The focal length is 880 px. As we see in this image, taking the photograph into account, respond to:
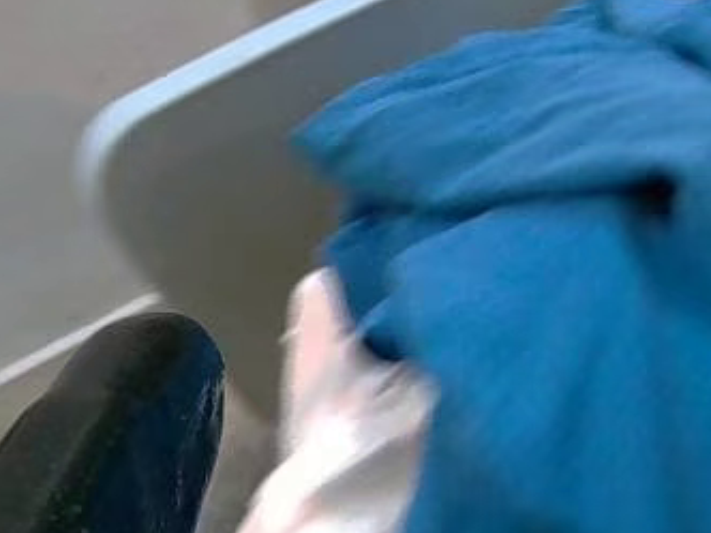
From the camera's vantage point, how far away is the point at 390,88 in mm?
248

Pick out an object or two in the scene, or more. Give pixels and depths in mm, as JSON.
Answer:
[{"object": "blue garment", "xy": [677, 341], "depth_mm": 162}]

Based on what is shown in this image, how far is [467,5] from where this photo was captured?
15.92 inches

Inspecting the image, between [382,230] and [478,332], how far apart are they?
0.267 feet

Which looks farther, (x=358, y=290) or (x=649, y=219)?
(x=358, y=290)

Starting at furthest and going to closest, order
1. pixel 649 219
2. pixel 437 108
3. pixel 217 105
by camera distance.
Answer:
pixel 217 105 → pixel 437 108 → pixel 649 219

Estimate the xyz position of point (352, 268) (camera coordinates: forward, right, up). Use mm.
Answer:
(254, 0, -1)

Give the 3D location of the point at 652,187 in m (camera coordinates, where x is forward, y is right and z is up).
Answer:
(0.180, 0.063, 0.017)

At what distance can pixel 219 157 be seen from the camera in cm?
37.5

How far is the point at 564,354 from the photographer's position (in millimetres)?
162

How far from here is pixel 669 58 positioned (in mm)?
212

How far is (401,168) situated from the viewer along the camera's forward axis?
23.1cm

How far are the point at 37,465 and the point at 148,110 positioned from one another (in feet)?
1.00

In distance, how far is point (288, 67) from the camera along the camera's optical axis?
1.235 feet

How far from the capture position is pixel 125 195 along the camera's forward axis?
1.190 feet

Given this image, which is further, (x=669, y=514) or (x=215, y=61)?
(x=215, y=61)

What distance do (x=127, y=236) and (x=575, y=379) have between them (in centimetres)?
25.4

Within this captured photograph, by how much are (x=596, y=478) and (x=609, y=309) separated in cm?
3.6
